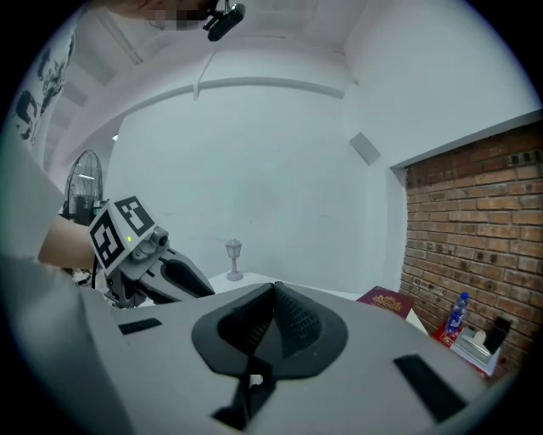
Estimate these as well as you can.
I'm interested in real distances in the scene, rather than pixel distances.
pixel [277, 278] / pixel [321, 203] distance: 0.617 m.
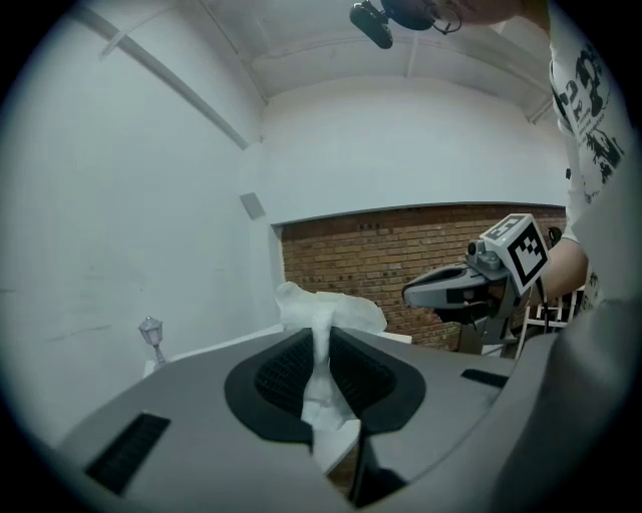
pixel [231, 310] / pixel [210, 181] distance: 0.951 m.
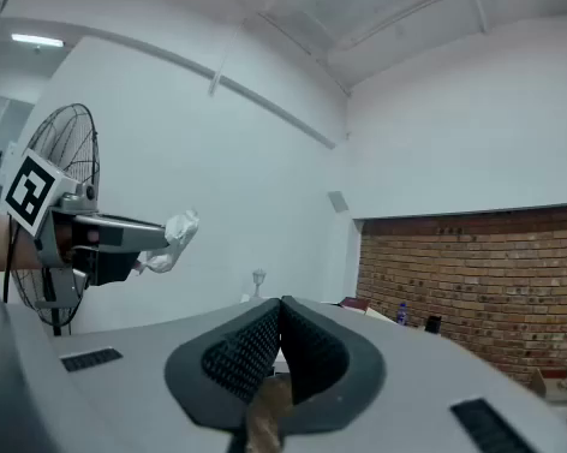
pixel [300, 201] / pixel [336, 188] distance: 0.448 m.
